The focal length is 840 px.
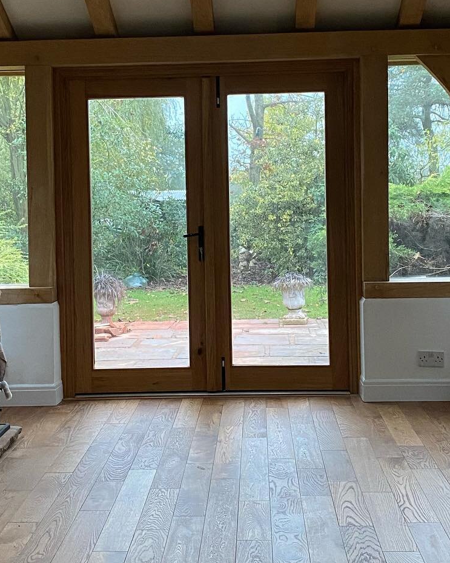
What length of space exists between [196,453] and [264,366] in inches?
54.7

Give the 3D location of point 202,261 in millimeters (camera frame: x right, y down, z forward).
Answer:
(-156, -143, 5824)

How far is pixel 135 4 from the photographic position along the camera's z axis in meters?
5.43

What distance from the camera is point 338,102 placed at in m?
5.69

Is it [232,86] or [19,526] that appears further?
[232,86]

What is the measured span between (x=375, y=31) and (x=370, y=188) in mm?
1041

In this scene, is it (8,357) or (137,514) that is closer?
(137,514)

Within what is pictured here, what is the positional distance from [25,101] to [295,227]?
6.72 ft

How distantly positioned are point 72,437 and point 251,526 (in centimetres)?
167

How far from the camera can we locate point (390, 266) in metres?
5.71

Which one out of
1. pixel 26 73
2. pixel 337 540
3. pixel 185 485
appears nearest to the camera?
pixel 337 540

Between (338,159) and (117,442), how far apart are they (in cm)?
240

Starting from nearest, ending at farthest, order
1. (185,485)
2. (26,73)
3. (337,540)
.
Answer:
(337,540), (185,485), (26,73)

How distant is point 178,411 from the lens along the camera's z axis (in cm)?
553

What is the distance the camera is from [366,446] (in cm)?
471

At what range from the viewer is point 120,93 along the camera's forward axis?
5709mm

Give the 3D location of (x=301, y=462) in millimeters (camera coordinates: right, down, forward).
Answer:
(393, 923, 4451)

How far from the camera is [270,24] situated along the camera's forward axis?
219 inches

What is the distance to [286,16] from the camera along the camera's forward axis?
18.1 feet

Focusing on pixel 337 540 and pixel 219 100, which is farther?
pixel 219 100

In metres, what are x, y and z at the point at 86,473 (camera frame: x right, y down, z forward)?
(-0.70, 0.96, 4.35)

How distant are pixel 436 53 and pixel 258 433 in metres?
2.69

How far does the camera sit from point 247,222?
5.80m
